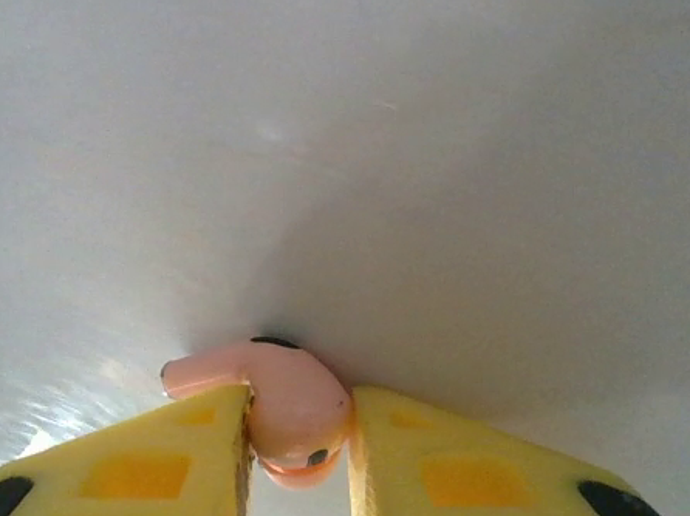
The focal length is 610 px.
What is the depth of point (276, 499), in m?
0.11
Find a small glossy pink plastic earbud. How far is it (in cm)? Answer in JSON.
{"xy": [299, 420], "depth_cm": 8.1}
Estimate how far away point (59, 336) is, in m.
0.12
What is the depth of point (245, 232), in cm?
8.6
